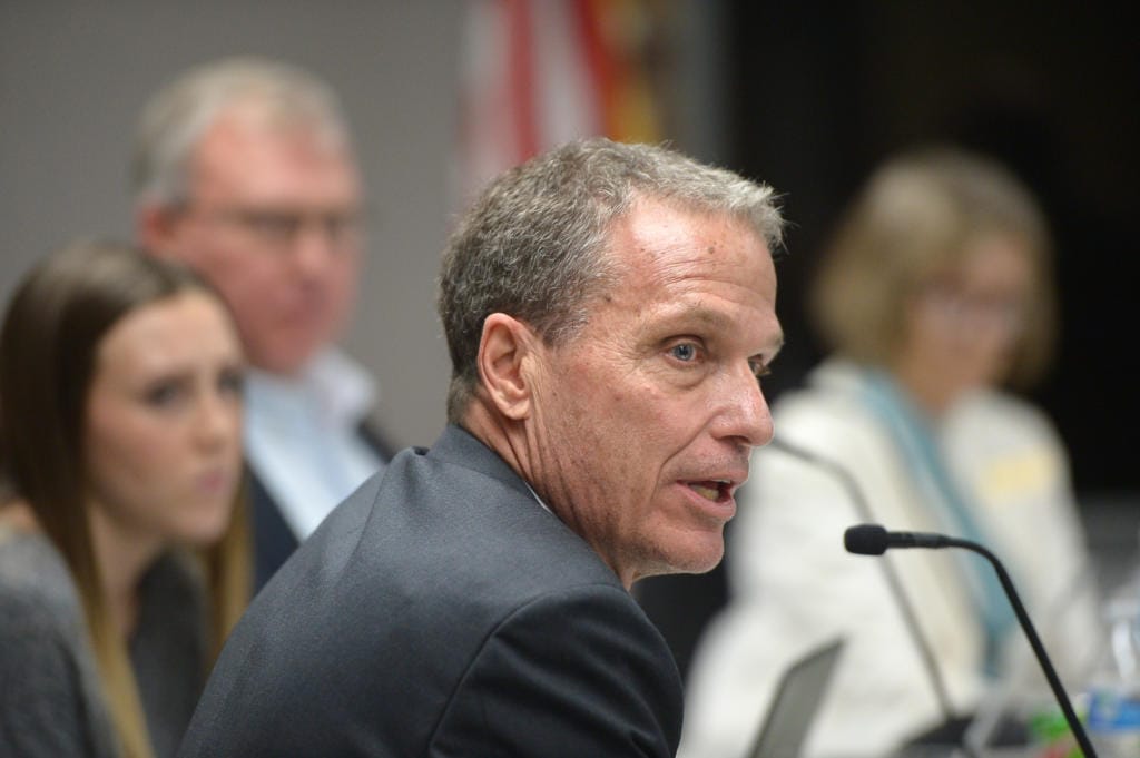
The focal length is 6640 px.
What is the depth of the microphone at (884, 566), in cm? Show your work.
Edge pixels: (776, 437), (975, 757)
Real span across the view ~ 22.0 cm
Span in the image = sqrt((975 - 776)**2 + (757 - 437)**2) = 377 px
Depth = focal length * real span / span in the image = 6640 * 22.0 / 377 = 387.5 cm
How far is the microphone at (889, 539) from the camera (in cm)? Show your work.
Edge pixels: (843, 537), (951, 546)
Real span across the view ~ 6.0 cm
Span in the image = sqrt((951 - 843)**2 + (546 - 537)**2) = 108 px
Depth = focal length * real span / span in the image = 6640 * 6.0 / 108 = 368.9 cm
